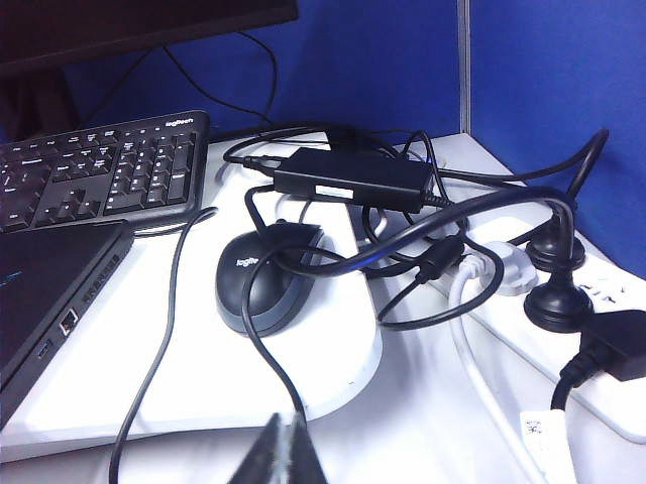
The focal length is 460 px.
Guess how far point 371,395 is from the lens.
About 27.1 centimetres
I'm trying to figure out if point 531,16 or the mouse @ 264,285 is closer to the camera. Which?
The mouse @ 264,285
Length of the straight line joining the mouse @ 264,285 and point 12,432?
About 14.2 centimetres
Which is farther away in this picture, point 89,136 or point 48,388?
Point 89,136
